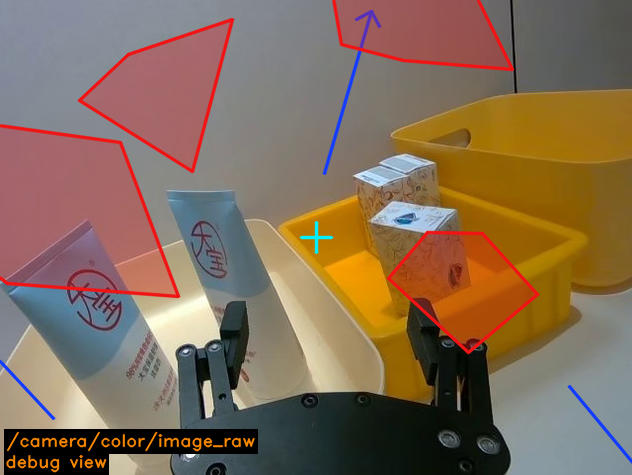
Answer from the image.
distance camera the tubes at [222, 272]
239 mm from the camera.

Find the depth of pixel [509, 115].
The depth is 541 mm.

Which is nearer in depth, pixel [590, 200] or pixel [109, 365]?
Pixel [109, 365] is closer.

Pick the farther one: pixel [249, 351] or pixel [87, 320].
Pixel [249, 351] is further away.

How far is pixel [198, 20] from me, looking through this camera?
About 399 mm from the camera.

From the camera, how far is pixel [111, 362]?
About 213 mm.

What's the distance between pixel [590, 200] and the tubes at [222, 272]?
265 mm or so.

